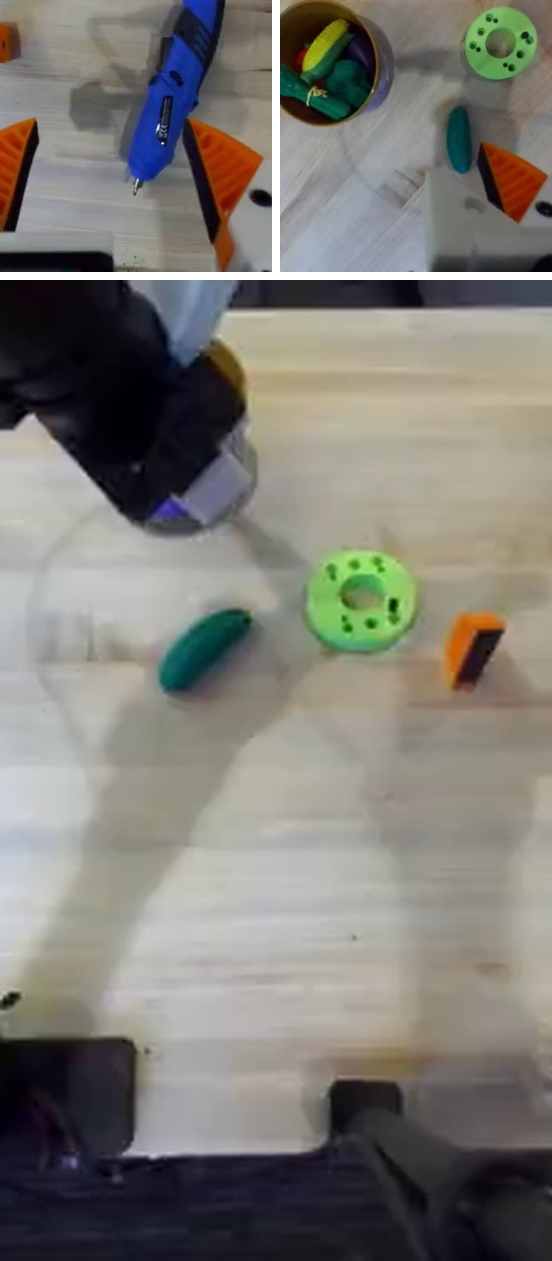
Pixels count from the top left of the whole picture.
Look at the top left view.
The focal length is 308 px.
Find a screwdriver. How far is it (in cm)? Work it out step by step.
Pixel: (173, 112)
Edges: (149, 82), (198, 98)
Apparent size = sqrt((198 - 149)**2 + (98 - 82)**2) = 52 px
True size ~ 5.1 cm
Distance = focal length * true size / apparent size = 308 * 5.1 / 52 = 30.2 cm
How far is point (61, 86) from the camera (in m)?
0.347
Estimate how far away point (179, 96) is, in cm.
30.2
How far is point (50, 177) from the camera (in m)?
0.373
